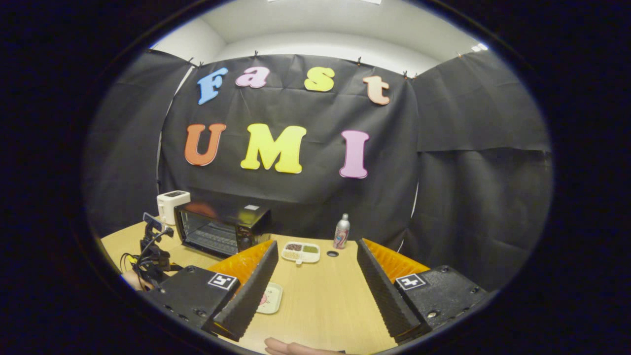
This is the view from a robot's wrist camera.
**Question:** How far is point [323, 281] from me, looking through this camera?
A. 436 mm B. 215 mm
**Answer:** A

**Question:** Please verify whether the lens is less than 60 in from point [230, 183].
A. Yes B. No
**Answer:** A

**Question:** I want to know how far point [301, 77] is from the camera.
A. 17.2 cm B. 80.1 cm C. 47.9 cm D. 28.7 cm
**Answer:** B

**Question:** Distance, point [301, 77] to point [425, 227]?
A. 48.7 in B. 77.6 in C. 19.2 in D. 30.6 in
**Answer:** A

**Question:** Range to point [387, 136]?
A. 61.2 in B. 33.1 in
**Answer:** B

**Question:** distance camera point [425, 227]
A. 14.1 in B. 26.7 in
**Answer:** B

